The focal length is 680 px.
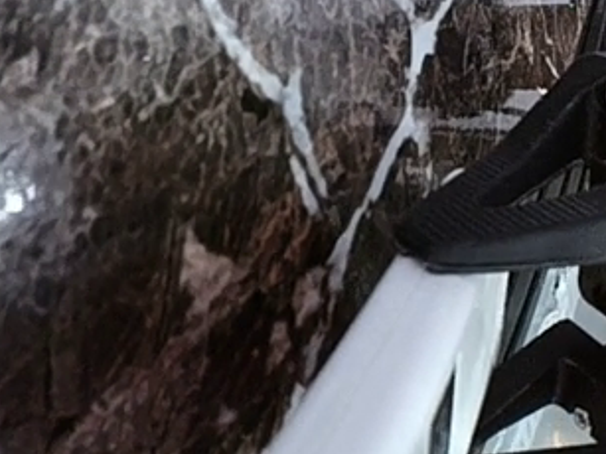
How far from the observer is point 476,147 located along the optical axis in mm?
227

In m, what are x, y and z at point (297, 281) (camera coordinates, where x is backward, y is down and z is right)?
(-0.143, 0.011, -0.001)

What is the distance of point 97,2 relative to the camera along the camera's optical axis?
9.3cm

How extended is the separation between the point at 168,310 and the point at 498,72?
179 mm

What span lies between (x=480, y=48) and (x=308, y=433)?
182mm

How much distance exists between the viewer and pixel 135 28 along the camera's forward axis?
0.10 meters

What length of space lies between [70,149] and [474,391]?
8.6 cm

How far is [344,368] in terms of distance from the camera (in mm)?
88

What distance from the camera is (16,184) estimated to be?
0.09 m

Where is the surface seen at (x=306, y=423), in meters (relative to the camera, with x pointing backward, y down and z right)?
(-0.079, 0.024, 0.001)

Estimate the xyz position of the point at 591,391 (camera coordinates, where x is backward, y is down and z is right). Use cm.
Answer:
(-16.5, 4.3, 7.6)

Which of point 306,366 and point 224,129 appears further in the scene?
point 306,366

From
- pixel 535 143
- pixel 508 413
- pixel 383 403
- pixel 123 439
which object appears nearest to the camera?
pixel 383 403

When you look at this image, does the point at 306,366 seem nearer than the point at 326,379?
No

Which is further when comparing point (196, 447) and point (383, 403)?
point (196, 447)

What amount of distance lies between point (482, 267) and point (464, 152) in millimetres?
115

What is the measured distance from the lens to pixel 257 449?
0.14 metres

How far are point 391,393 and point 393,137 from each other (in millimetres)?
101

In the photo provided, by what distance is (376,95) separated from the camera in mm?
164

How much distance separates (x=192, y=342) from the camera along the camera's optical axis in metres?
0.12

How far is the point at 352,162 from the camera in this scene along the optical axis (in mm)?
157

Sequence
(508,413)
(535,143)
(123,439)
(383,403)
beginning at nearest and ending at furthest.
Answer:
(383,403) < (123,439) < (535,143) < (508,413)
